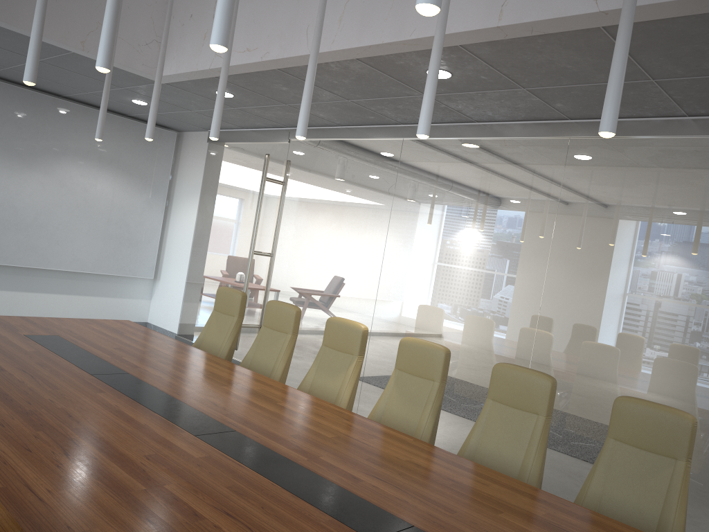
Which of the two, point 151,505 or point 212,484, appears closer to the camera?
point 151,505

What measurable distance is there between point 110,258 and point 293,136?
3.71 m

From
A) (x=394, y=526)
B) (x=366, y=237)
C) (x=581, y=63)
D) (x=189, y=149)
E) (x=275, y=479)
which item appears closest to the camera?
(x=394, y=526)

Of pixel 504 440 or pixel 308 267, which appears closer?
pixel 504 440

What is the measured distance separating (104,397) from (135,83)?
16.0 ft

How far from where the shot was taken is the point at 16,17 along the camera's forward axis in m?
5.66

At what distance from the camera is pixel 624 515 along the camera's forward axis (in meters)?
3.32

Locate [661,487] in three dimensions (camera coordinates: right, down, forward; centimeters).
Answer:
(163, 118, 327)

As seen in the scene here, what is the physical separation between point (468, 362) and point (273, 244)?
343 centimetres

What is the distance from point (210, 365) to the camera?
15.8 feet

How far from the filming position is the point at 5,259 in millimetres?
8603

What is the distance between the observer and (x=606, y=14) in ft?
11.2

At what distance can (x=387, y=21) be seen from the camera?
447 centimetres

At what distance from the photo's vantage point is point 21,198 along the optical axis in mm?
8656

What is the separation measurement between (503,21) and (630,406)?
242 centimetres

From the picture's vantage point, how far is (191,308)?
31.6ft

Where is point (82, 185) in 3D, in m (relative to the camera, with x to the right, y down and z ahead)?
(-4.10, -1.21, 9.23)

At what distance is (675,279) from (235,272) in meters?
5.89

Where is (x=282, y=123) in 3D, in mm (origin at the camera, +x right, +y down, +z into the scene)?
(-958, -1901, 8205)

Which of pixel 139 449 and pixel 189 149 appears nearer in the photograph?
pixel 139 449

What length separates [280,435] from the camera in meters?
3.37

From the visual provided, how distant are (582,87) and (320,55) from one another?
2.08 m

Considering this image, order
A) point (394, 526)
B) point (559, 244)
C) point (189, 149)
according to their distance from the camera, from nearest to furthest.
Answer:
point (394, 526), point (559, 244), point (189, 149)
